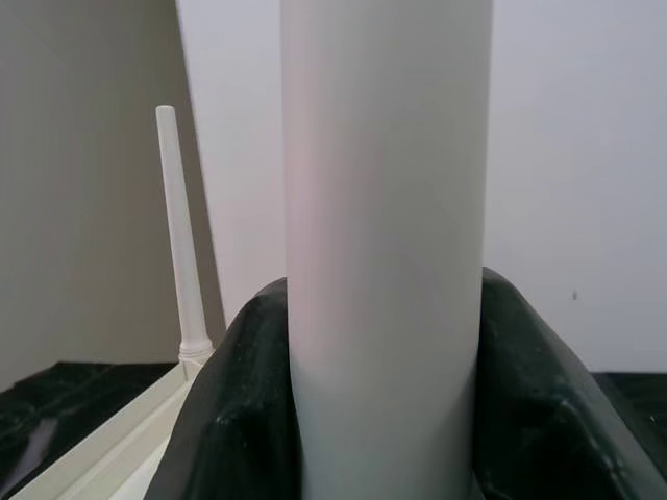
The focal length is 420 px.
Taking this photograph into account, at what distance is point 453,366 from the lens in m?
0.06

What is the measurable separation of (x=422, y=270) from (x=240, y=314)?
0.03 metres

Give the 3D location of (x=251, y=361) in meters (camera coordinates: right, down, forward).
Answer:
(-0.012, 0.017, 0.060)

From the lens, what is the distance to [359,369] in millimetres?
60

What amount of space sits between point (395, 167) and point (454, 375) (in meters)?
0.03

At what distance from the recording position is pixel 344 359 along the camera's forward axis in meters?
0.06

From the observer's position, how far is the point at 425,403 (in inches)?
2.41

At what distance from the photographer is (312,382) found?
6.3 cm

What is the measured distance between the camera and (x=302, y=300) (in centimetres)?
6.4

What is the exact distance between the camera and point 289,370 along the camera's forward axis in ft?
0.21

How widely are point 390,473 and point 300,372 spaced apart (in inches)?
0.78

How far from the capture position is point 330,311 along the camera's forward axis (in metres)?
0.06

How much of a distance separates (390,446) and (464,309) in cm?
2.3

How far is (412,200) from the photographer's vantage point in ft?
0.19

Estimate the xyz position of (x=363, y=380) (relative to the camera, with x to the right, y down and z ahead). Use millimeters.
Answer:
(4, 20, 60)

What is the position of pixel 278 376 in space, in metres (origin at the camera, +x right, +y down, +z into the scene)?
(-0.008, 0.019, 0.061)
